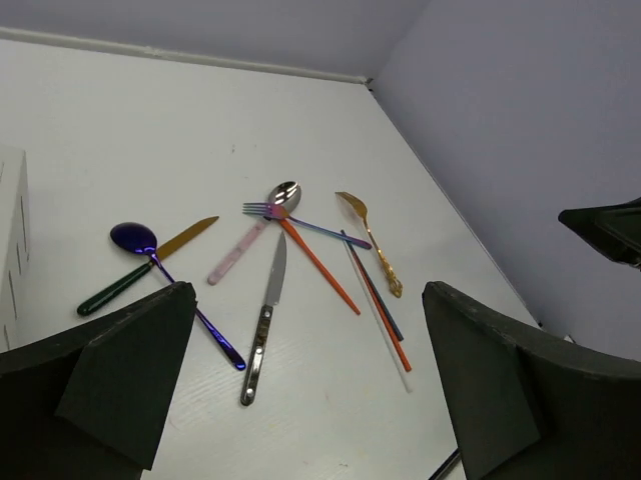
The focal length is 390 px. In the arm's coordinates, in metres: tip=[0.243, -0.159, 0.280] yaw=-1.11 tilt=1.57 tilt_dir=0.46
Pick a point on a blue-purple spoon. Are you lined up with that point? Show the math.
Blue-purple spoon: pixel (130, 235)
Spot straight below the gripper: (160, 439)
Error right in the image ≈ -0.081 m
Error up in the image ≈ 0.186 m
Image right, in the arm's axes = (cos(yaw), sin(yaw)) = (cos(-1.11), sin(-1.11)) = (0.445, -0.896)
Image up, in the arm's axes = (-sin(yaw), cos(yaw)) = (0.896, 0.445)
Move = error right * image right + error up * image up = -0.081 * (0.445, -0.896) + 0.186 * (0.896, 0.445) = (0.131, 0.155) m
New position = tip + move = (0.243, -0.159) + (0.131, 0.155) = (0.374, -0.004) m
Distance to move = sqrt(0.131^2 + 0.155^2) = 0.203 m
Lined up (within 0.02 m)? 0.203 >= 0.02, so no
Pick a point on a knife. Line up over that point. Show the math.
Knife: pixel (274, 285)
Spot straight below the gripper: (160, 439)
Error right in the image ≈ 0.090 m
Error up in the image ≈ 0.184 m
Image right, in the arm's axes = (cos(yaw), sin(yaw)) = (cos(-1.11), sin(-1.11)) = (0.445, -0.896)
Image up, in the arm's axes = (-sin(yaw), cos(yaw)) = (0.896, 0.445)
Move = error right * image right + error up * image up = 0.090 * (0.445, -0.896) + 0.184 * (0.896, 0.445) = (0.205, 0.001) m
New position = tip + move = (0.243, -0.159) + (0.205, 0.001) = (0.448, -0.158) m
Distance to move = sqrt(0.205^2 + 0.001^2) = 0.205 m
Lined up to begin with (within 0.02 m)? 0.205 >= 0.02, so no
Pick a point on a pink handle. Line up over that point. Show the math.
Pink handle: pixel (245, 242)
Spot straight below the gripper: (160, 439)
Error right in the image ≈ 0.045 m
Error up in the image ≈ 0.233 m
Image right, in the arm's axes = (cos(yaw), sin(yaw)) = (cos(-1.11), sin(-1.11)) = (0.445, -0.896)
Image up, in the arm's axes = (-sin(yaw), cos(yaw)) = (0.896, 0.445)
Move = error right * image right + error up * image up = 0.045 * (0.445, -0.896) + 0.233 * (0.896, 0.445) = (0.229, 0.063) m
New position = tip + move = (0.243, -0.159) + (0.229, 0.063) = (0.472, -0.096) m
Distance to move = sqrt(0.229^2 + 0.063^2) = 0.238 m
Lined up to begin with (within 0.02 m)? 0.238 >= 0.02, so no
